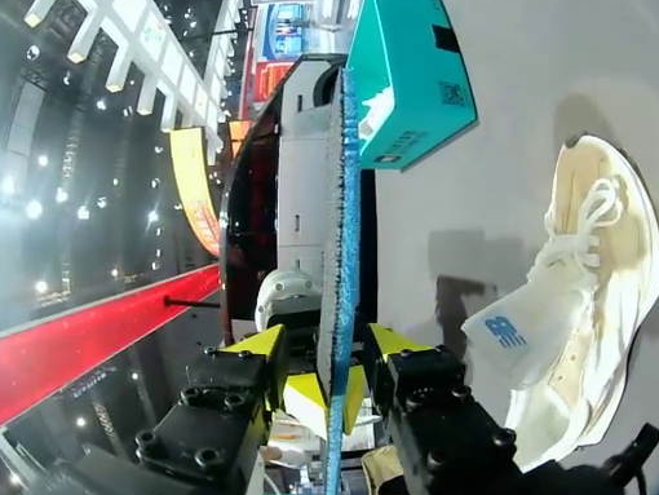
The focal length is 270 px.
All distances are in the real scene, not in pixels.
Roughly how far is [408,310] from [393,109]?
513 mm

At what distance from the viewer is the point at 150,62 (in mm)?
4516

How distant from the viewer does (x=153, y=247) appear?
5502 mm

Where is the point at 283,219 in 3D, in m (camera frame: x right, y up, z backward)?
(-0.434, 0.267, -2.554)

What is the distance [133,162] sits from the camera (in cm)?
482.3

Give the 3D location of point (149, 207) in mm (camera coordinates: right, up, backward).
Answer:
(-4229, 875, -5376)

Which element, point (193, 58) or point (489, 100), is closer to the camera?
point (489, 100)

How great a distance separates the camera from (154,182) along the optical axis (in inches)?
214.87

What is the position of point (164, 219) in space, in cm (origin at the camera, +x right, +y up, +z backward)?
(-404.0, 64.1, -582.8)

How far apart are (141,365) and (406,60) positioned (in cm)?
685.1

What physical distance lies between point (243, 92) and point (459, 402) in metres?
7.596

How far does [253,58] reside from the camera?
5752 mm

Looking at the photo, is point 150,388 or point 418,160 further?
point 150,388

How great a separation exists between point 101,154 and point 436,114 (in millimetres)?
6274

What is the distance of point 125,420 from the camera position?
383.8 cm

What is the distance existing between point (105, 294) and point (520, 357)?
247.21 inches

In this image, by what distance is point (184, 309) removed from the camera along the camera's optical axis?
5.857 meters

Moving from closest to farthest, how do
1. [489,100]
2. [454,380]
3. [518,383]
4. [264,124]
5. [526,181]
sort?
1. [454,380]
2. [518,383]
3. [526,181]
4. [489,100]
5. [264,124]

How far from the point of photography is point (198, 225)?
6.037 m

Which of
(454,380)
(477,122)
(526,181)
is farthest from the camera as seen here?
(477,122)

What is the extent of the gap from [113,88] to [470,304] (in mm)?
6971

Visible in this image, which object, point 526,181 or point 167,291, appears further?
point 167,291

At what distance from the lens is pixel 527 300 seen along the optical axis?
5.35 inches
